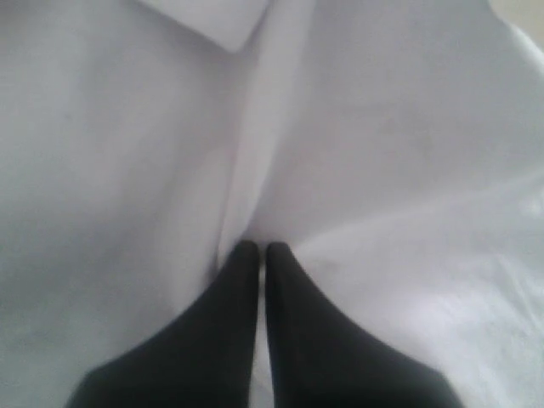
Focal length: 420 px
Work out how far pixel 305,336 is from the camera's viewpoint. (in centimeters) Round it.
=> 7 centimeters
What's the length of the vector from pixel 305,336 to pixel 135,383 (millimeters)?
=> 28 millimeters
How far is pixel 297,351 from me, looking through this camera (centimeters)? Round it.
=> 6 centimeters
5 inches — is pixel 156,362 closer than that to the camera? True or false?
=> true
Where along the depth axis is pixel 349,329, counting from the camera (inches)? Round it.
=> 3 inches
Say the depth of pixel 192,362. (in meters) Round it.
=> 0.06 meters
